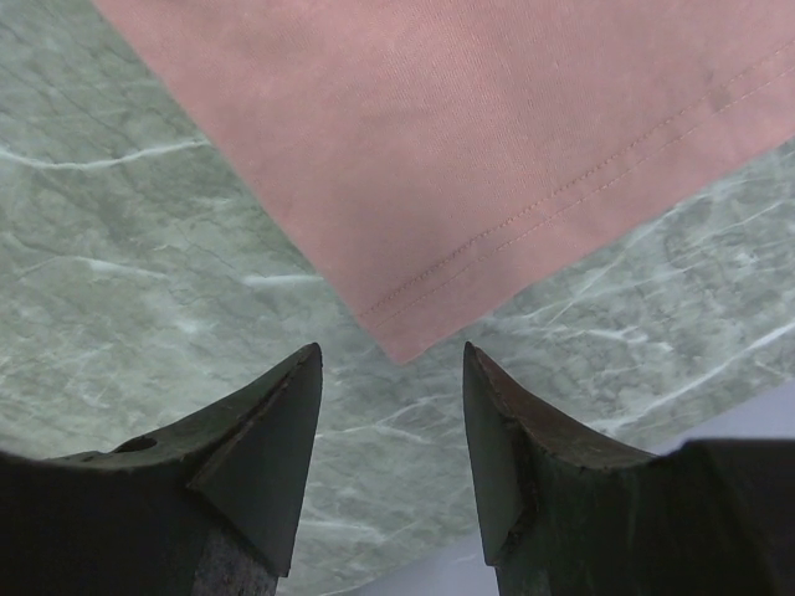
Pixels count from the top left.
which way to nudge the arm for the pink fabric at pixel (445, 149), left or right right
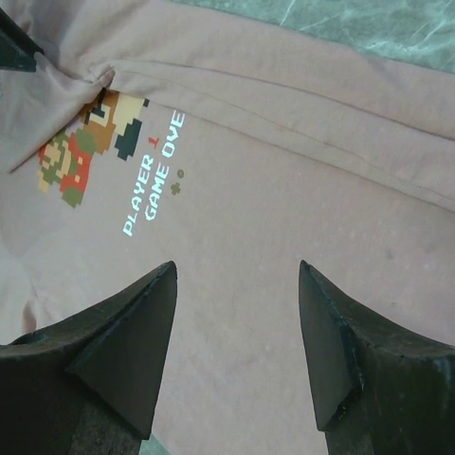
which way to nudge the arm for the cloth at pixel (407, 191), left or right right
